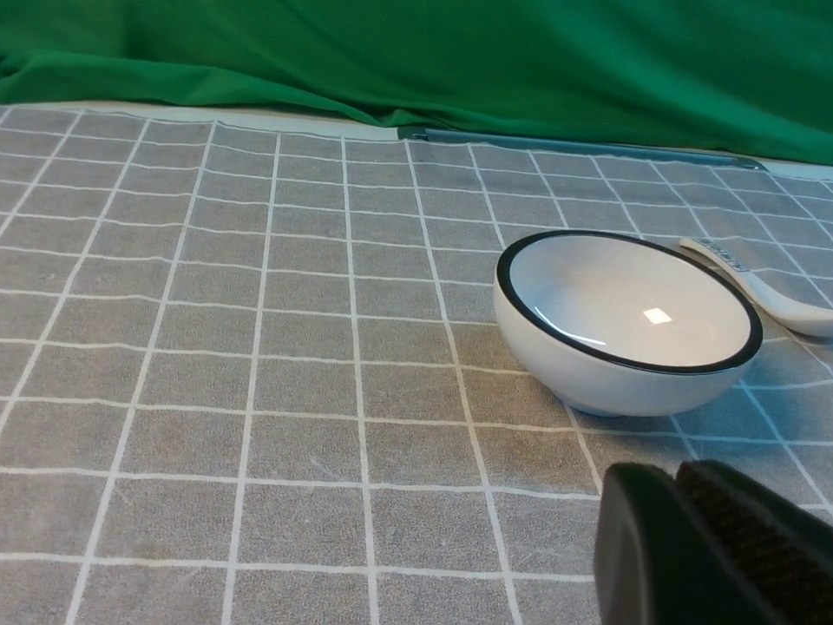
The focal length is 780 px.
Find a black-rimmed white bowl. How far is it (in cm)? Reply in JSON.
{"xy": [628, 322], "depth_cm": 37.5}
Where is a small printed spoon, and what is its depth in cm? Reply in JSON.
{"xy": [784, 299], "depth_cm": 44.9}
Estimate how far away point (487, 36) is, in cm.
59.5
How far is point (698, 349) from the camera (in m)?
0.348
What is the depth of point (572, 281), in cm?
38.2
